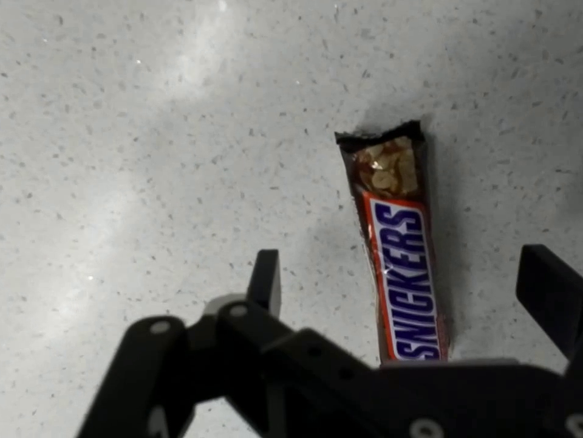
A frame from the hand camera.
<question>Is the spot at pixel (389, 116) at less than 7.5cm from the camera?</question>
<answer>no</answer>
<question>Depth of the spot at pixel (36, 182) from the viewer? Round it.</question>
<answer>about 21cm</answer>
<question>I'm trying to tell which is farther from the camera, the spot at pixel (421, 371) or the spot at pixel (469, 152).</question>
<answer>the spot at pixel (469, 152)</answer>
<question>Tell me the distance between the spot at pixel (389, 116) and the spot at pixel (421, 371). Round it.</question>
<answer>about 12cm</answer>
